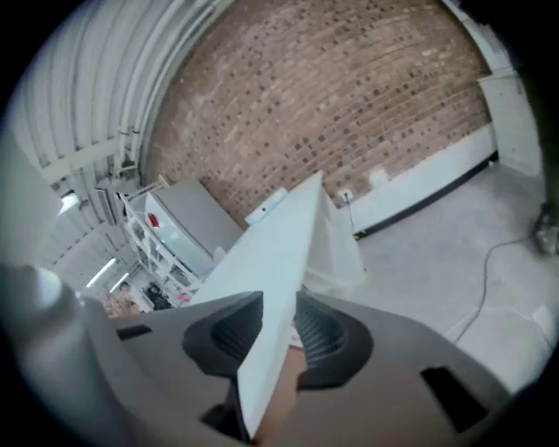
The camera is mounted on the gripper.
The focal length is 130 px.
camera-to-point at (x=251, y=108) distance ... 0.871 metres
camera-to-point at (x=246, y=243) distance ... 0.662 metres
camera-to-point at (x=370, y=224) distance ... 1.081 metres
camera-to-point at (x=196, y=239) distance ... 1.043 metres
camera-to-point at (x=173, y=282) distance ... 2.152 metres
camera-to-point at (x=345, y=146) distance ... 0.863 metres
